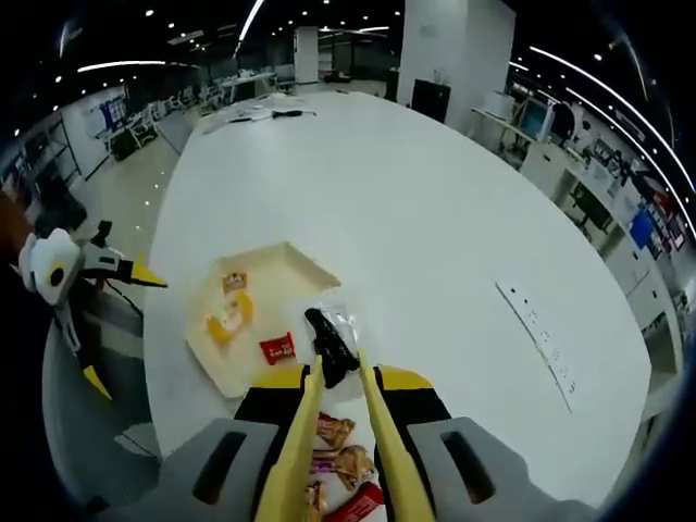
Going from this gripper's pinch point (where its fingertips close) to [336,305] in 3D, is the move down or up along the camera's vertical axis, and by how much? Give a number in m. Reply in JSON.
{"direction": "up", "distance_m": 0.028}

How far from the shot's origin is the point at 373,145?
651 millimetres

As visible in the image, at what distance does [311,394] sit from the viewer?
7.9 centimetres

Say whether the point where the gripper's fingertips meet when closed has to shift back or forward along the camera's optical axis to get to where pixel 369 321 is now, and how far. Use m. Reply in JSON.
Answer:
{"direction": "forward", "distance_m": 0.170}

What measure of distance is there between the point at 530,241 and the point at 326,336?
544 mm

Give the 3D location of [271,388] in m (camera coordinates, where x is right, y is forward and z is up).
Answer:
(-0.029, 0.079, -0.049)

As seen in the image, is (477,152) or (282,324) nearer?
(282,324)

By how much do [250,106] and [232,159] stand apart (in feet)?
2.44

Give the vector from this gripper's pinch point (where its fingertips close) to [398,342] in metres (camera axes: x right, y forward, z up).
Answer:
(0.059, 0.153, -0.044)

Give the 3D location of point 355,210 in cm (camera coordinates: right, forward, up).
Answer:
(2.2, 43.8, 10.7)

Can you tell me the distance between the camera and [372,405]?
7.4 centimetres

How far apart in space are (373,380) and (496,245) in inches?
17.52

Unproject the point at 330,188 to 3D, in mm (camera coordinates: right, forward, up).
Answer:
(-30, 482, 167)

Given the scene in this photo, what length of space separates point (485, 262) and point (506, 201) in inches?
11.73

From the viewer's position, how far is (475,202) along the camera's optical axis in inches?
19.20

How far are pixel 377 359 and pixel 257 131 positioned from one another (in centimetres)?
89.9

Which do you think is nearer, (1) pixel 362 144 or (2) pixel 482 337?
(2) pixel 482 337

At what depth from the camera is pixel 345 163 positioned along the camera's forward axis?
560mm

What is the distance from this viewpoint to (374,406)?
0.231 ft

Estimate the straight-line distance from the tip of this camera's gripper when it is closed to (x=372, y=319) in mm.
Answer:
175

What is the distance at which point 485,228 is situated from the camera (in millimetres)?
429

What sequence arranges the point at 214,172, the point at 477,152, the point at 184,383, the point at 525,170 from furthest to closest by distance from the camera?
1. the point at 525,170
2. the point at 477,152
3. the point at 214,172
4. the point at 184,383

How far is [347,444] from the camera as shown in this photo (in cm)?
19.9

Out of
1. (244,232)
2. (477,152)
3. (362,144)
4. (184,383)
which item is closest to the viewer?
(184,383)

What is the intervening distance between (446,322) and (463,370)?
75 millimetres

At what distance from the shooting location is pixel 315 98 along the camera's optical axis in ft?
3.81

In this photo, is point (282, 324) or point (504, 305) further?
point (504, 305)
